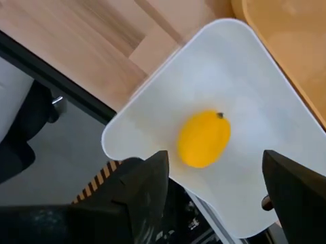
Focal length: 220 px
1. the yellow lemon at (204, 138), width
5.1 cm.
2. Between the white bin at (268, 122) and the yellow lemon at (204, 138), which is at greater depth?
The white bin.
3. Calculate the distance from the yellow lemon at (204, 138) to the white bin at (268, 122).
9.0 cm.
